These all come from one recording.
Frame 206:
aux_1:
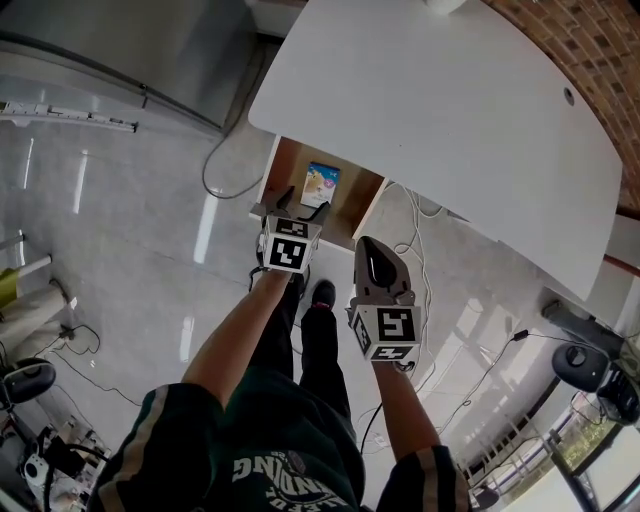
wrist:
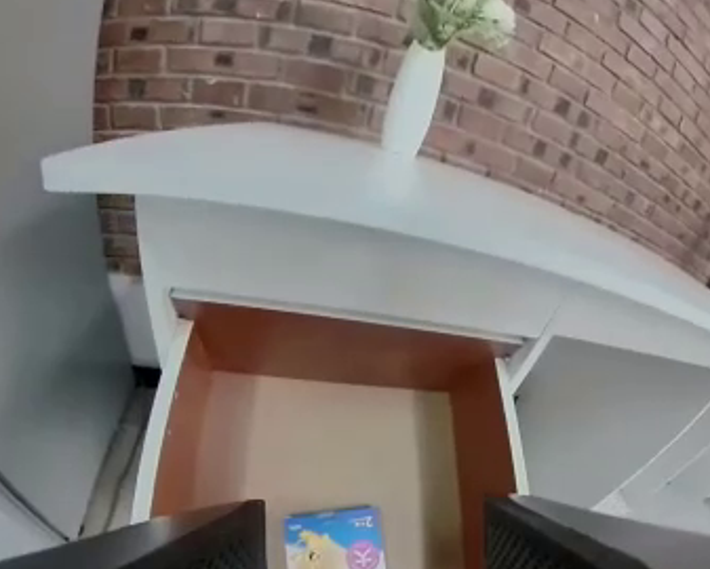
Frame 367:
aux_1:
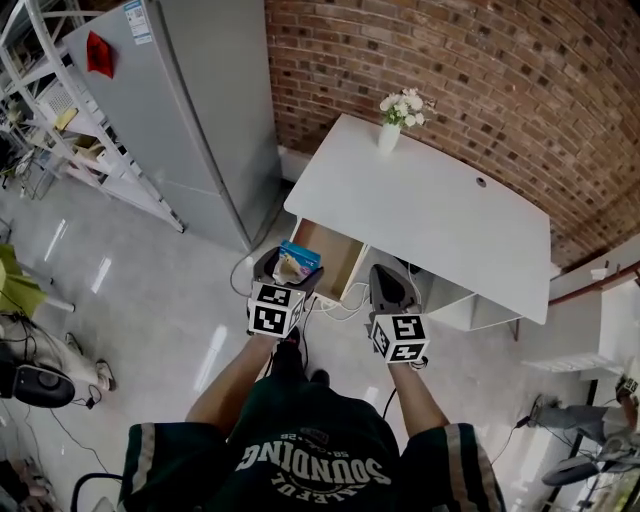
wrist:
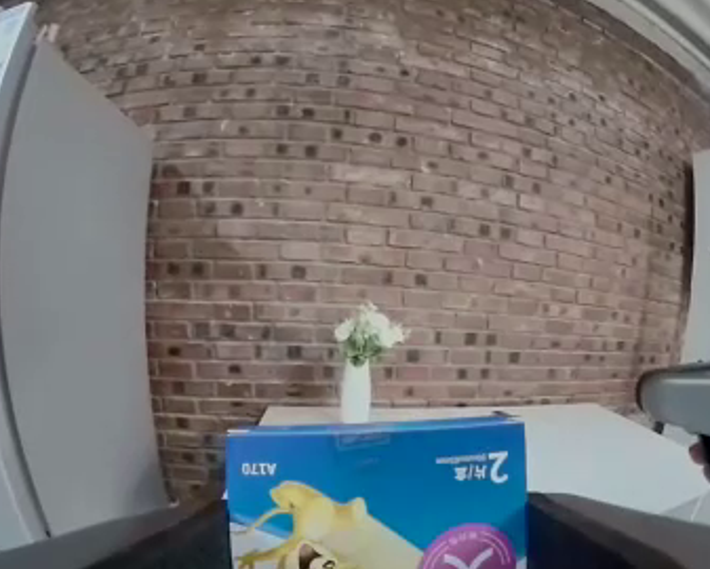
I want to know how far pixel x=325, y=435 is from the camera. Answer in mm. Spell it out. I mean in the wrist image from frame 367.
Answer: seventy-two millimetres
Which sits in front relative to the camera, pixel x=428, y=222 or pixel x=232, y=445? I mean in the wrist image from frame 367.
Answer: pixel x=232, y=445
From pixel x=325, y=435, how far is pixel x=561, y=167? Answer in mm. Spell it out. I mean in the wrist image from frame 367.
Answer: one thousand two hundred seventy-one millimetres
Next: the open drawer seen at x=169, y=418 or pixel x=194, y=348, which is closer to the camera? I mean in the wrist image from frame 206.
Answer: the open drawer seen at x=169, y=418
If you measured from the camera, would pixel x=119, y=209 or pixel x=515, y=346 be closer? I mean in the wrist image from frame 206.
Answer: pixel x=515, y=346
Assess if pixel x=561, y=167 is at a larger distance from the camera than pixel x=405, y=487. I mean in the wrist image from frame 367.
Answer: yep
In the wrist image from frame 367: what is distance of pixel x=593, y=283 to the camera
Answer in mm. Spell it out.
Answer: one thousand eleven millimetres
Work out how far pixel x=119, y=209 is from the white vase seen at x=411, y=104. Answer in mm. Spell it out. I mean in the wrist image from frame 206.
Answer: six hundred seventy-six millimetres
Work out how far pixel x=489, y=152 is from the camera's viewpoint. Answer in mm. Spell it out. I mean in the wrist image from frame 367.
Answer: nine hundred seventy-one millimetres
